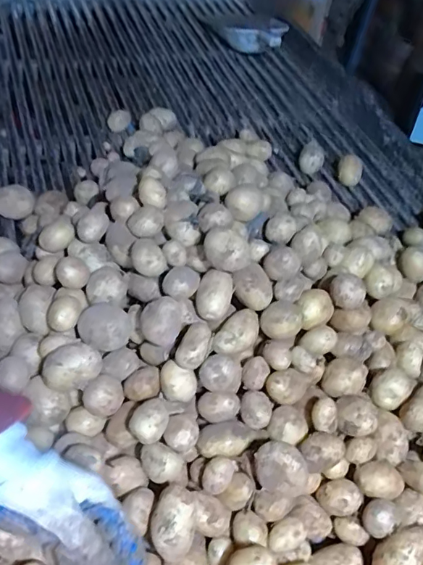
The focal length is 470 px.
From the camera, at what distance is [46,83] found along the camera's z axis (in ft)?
3.636

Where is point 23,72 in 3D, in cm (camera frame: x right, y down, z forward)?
(-42.2, -46.6, 111.0)

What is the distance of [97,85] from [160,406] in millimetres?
883

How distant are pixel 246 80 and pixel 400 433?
3.289 feet

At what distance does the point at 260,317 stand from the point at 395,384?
175 millimetres

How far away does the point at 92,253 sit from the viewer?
58.9 cm

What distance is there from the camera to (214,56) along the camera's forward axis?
1289 millimetres

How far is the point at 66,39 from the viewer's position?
1270mm

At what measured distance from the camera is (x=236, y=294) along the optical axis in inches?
22.07

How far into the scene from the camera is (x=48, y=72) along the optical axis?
1143mm

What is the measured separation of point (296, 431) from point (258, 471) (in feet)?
0.223

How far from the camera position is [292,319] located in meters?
0.541

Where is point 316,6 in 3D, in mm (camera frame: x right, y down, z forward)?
(320, -833, 1549)

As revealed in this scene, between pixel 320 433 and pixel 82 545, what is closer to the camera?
pixel 82 545

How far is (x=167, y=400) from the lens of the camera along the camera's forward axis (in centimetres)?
51.0

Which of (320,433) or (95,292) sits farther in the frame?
(95,292)

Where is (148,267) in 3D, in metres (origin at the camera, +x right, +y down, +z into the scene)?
(-0.072, -0.015, 0.536)

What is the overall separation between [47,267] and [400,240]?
56.7 cm

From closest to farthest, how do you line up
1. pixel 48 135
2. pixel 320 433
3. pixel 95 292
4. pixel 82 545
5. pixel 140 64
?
pixel 82 545 < pixel 320 433 < pixel 95 292 < pixel 48 135 < pixel 140 64

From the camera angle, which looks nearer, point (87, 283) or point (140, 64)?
point (87, 283)

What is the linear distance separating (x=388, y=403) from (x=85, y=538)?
375 millimetres

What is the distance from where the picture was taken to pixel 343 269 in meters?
0.621

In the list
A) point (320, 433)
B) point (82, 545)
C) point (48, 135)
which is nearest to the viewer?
point (82, 545)
